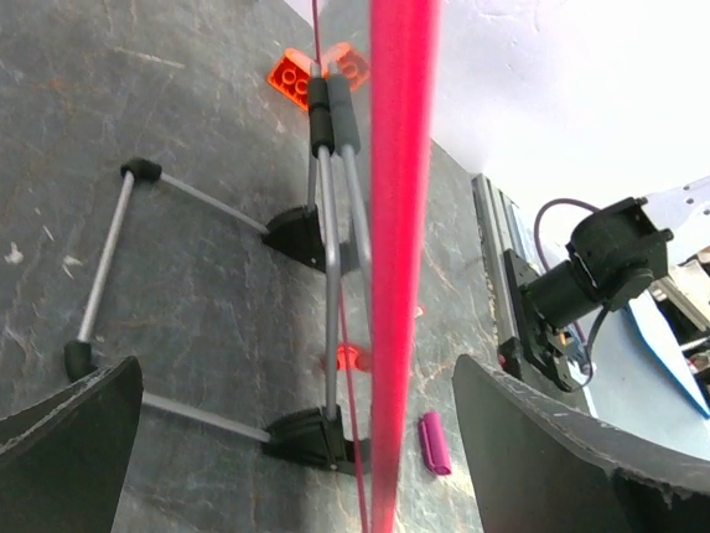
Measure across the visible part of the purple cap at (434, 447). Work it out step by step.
Actual size ~ 4.0 cm
Edge pixels: (426, 414), (441, 475)
Size in pixels = sqrt((441 - 426)**2 + (475 - 414)**2) = 63 px
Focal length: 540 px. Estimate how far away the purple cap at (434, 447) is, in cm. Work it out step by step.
Distance from the camera = focal length * actual size / size in pixels = 540 * 4.0 / 63 = 34.3 cm
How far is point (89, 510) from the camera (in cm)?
11.2
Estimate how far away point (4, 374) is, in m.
0.203
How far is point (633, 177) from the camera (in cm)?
81.5
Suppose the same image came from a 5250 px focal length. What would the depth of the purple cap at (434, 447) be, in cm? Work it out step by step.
Distance from the camera = focal length * actual size / size in pixels = 5250 * 4.0 / 63 = 333.3 cm
